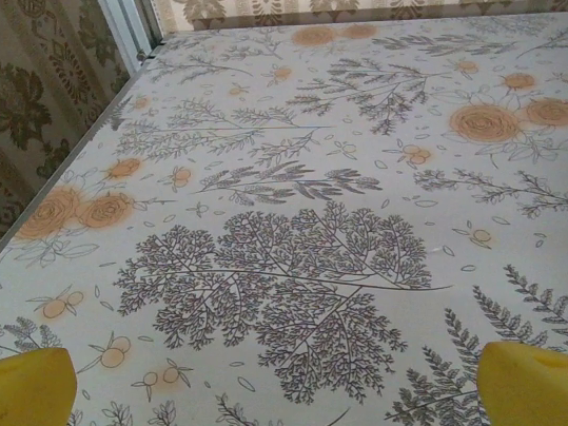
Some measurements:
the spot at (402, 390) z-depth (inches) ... 6.2
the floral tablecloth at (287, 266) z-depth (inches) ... 8.0
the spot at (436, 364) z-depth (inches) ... 6.4
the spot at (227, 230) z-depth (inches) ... 8.9
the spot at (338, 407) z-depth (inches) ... 6.2
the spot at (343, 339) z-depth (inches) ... 6.9
